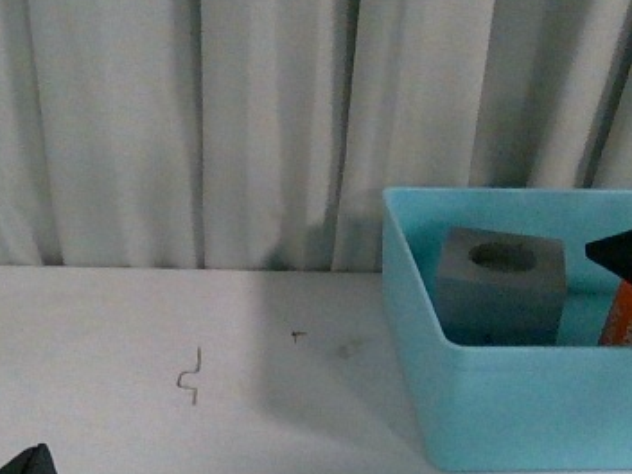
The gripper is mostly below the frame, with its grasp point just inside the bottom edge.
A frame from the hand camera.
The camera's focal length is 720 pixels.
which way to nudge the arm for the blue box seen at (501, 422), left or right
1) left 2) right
2) right
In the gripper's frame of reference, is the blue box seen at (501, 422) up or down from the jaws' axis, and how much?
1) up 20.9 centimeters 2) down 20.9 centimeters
2) down 20.9 centimeters
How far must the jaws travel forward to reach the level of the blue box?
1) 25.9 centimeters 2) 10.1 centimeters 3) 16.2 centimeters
1) 25.9 centimeters
